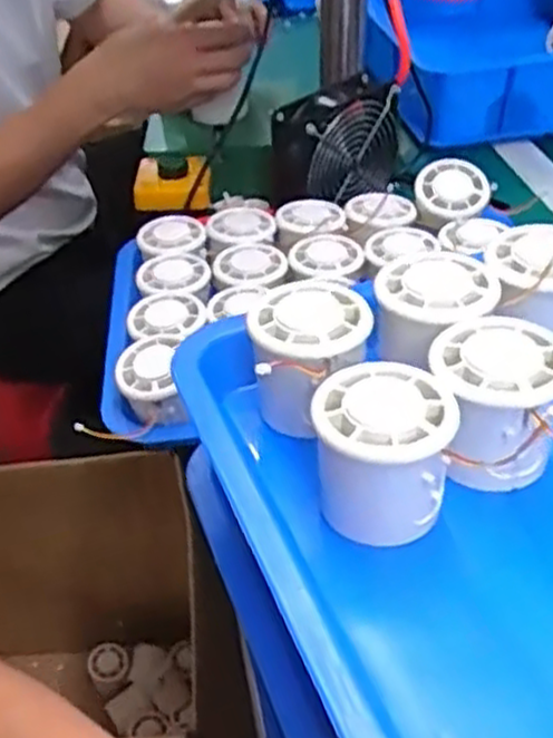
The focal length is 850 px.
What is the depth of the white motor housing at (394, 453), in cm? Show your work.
Edges: (381, 361), (381, 547)
Real size ≈ 7.8 cm
Size in the image = 547 − 361 = 186 px
Distance = focal length × real size / size in the image = 850 × 7.8 / 186 = 35.6 cm
